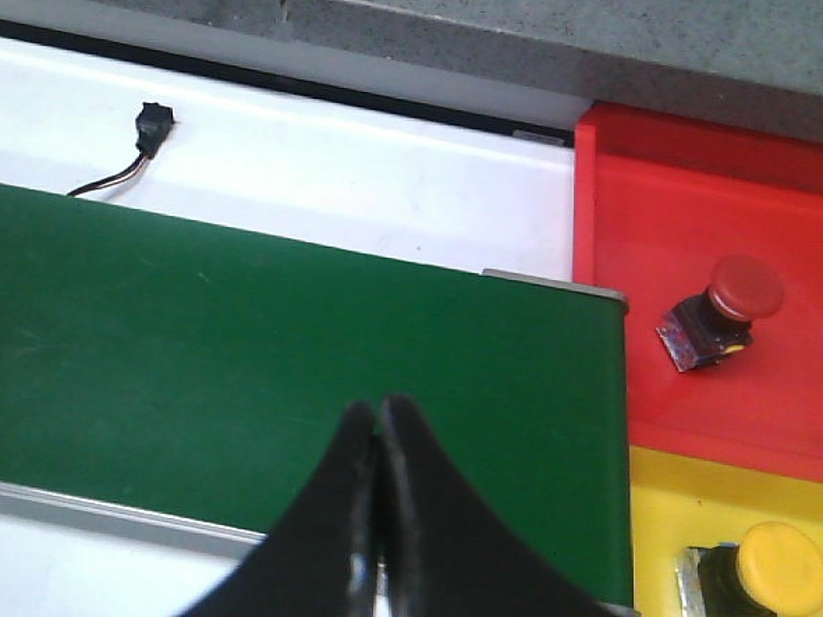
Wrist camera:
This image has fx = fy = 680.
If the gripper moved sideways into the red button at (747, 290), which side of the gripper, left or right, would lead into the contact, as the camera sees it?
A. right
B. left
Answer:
A
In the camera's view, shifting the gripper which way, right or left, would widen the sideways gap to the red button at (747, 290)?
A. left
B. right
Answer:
A
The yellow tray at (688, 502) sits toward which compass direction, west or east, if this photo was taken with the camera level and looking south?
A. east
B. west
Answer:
B
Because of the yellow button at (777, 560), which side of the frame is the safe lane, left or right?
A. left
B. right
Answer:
A
